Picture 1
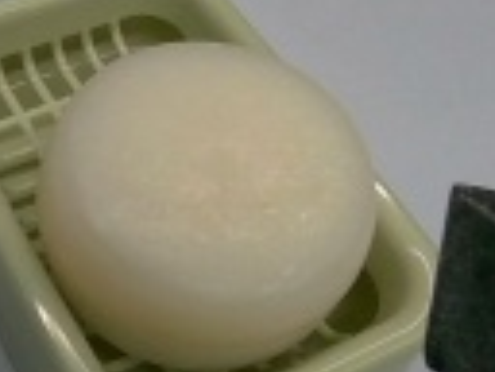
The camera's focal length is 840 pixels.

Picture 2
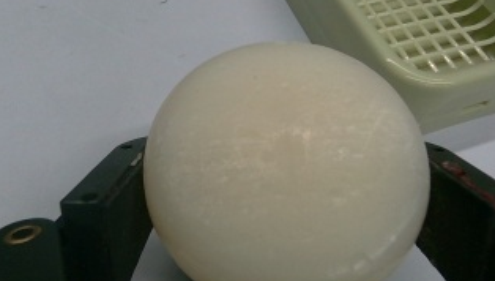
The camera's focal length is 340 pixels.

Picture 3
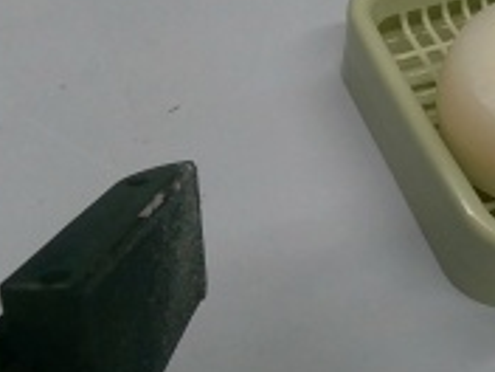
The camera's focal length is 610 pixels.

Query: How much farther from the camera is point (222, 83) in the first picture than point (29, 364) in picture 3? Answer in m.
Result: 0.10 m
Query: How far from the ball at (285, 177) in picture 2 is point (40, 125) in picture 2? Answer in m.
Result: approx. 0.12 m
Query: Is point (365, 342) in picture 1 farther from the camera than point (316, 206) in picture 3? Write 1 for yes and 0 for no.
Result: 0
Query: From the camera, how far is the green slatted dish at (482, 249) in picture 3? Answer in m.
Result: approx. 0.16 m
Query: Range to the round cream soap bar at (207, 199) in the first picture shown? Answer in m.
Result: approx. 0.16 m
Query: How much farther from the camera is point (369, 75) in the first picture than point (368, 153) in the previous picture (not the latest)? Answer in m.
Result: 0.20 m
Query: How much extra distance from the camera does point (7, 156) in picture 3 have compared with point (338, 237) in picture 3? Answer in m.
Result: approx. 0.03 m
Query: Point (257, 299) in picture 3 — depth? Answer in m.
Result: approx. 0.19 m
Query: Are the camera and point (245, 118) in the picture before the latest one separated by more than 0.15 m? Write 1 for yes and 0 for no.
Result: 0
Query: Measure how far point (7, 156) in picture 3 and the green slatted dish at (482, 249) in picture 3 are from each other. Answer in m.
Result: approx. 0.16 m
